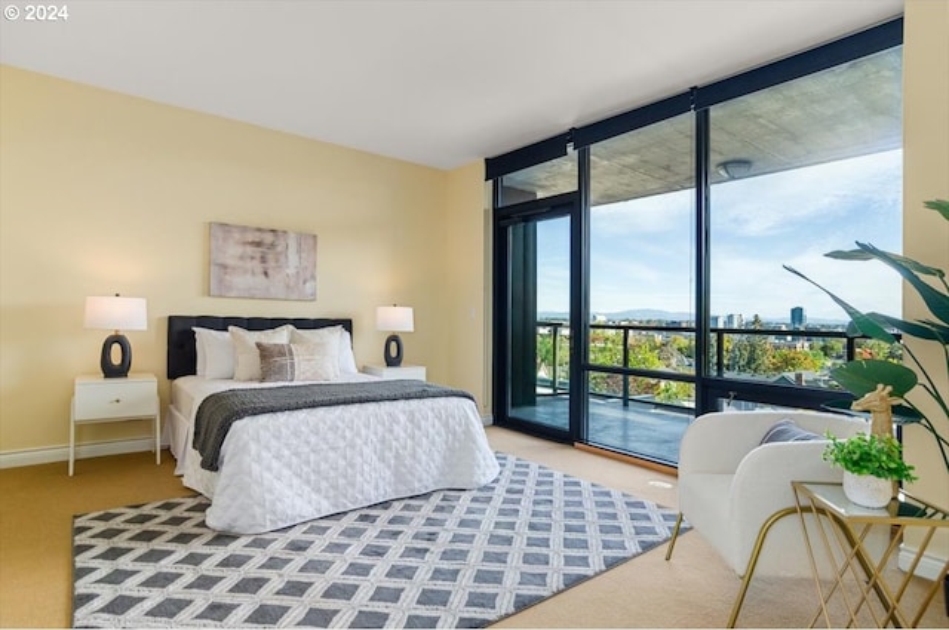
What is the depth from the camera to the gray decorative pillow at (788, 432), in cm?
220.7
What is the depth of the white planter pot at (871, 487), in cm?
159.2
